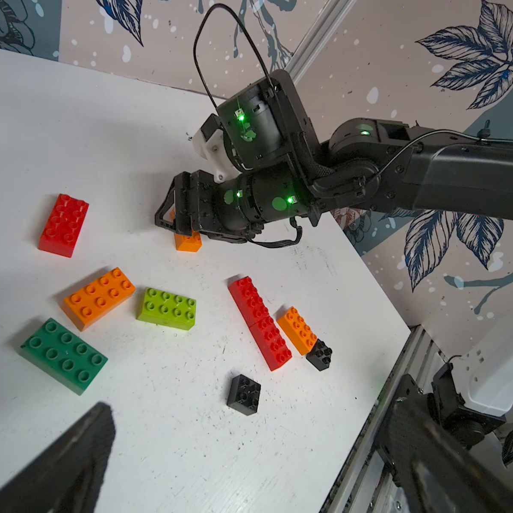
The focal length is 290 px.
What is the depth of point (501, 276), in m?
0.61
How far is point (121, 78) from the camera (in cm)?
53.6
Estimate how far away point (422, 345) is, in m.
0.70
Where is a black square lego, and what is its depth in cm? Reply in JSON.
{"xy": [243, 398], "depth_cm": 33.4}
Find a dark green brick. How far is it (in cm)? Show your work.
Pixel: (55, 349)
Edge pixels: (33, 334), (94, 378)
Apparent span = sqrt((94 - 33)^2 + (378 - 334)^2) = 75 px
Real span ≈ 6.2 cm
Distance from the camera = focal length * real span / apparent span = 290 * 6.2 / 75 = 24.0 cm
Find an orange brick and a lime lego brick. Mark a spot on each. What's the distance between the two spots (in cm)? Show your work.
Orange brick: pixel (98, 298), depth ≈ 29.4 cm
Lime lego brick: pixel (166, 308), depth ≈ 33.3 cm
Gap in the image plane ≈ 6.1 cm
Depth gap = 33.3 - 29.4 = 3.9 cm
Distance = sqrt(gap in the image plane^2 + depth gap^2) = sqrt(6.1^2 + 3.9^2) = 7.2 cm
